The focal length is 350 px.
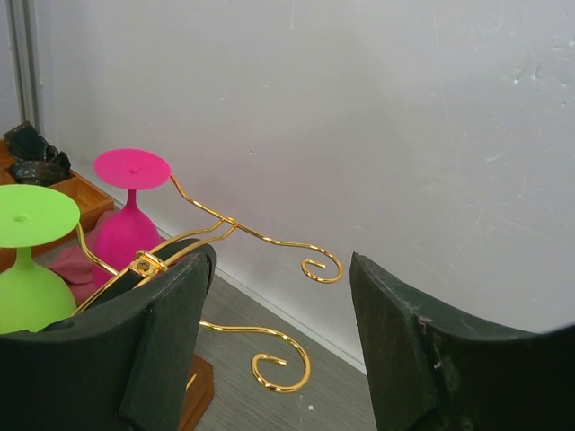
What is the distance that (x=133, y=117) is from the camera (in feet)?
2.005

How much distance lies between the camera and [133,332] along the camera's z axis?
0.079 metres

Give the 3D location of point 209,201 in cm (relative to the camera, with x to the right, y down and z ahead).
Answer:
(-12.5, -3.1, 60.8)

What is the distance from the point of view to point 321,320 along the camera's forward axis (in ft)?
1.975

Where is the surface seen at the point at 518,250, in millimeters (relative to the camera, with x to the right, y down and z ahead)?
(280, 36, 414)

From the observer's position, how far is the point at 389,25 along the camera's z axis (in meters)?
0.384

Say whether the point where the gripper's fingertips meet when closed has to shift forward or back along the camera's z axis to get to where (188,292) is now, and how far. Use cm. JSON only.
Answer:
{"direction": "back", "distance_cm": 2.8}

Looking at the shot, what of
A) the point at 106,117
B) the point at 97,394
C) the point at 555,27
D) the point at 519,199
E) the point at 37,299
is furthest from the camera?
the point at 106,117

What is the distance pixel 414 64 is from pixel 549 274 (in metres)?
0.290

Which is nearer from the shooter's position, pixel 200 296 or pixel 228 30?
pixel 200 296

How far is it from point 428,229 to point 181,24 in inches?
17.40

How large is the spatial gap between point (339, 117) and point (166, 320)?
399mm

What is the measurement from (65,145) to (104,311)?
2.583ft

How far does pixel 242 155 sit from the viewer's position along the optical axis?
54.1cm

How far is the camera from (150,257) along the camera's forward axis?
239 millimetres

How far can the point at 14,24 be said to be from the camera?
611 mm

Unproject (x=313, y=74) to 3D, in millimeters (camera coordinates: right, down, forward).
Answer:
(38, -182, 443)

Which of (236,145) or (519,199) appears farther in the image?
(236,145)

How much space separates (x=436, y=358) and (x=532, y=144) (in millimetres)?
394

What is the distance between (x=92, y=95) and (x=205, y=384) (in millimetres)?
533

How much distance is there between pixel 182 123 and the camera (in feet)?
1.860

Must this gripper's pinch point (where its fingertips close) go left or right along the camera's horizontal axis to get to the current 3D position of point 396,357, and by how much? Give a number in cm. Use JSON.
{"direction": "right", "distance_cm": 3.2}

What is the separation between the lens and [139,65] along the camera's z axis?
55.9 cm

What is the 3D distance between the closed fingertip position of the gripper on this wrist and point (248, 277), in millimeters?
503

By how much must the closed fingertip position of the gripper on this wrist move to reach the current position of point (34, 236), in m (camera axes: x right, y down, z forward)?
(-0.175, -0.006, 0.100)

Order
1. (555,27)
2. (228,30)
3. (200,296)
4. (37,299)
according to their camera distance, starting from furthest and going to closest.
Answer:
(228,30), (555,27), (37,299), (200,296)
